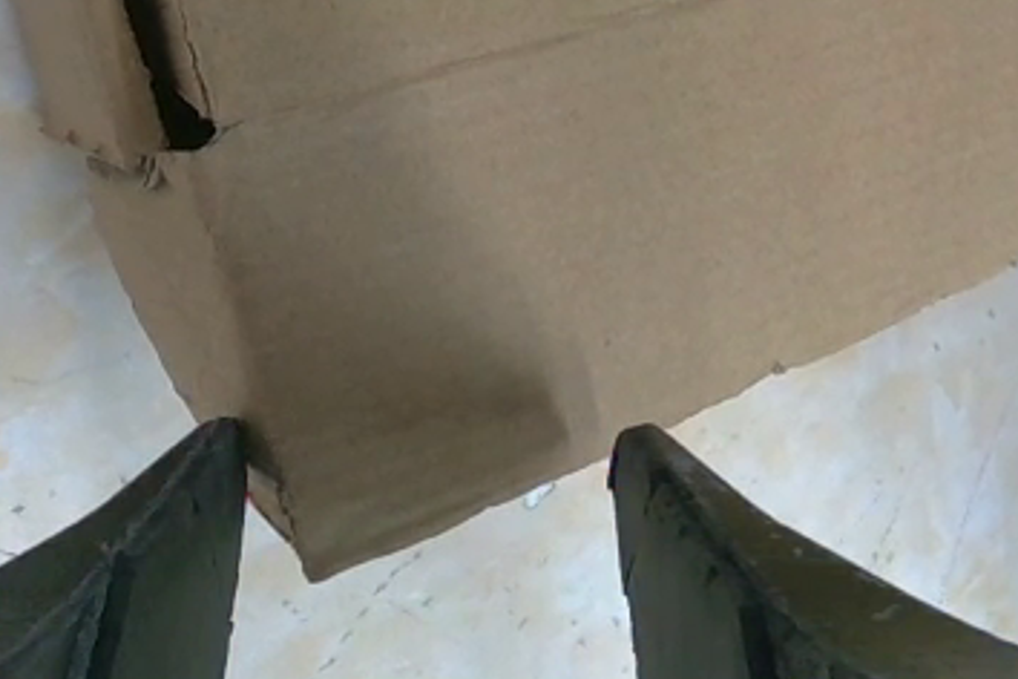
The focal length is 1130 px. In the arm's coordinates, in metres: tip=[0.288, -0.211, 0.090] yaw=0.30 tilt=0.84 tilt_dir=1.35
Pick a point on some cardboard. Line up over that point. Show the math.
Cardboard: at (631, 4)
Where the gripper would land: (444, 454)
Offset right in the image: about 0.027 m
Offset up in the image: about 0.059 m
Image right, in the arm's axes = (cos(yaw), sin(yaw)) = (cos(0.30), sin(0.30)) = (0.955, 0.296)
Image up, in the arm's axes = (-sin(yaw), cos(yaw)) = (-0.296, 0.955)
Move = offset right * image right + offset up * image up = 0.027 * (0.955, 0.296) + 0.059 * (-0.296, 0.955) = (0.008, 0.064) m
Target = tip + move = (0.288, -0.211) + (0.008, 0.064) = (0.296, -0.147) m
Distance to move = sqrt(0.008^2 + 0.064^2) = 0.064 m
Lined up before moving (within 0.02 m)? 0.064 >= 0.02, so no
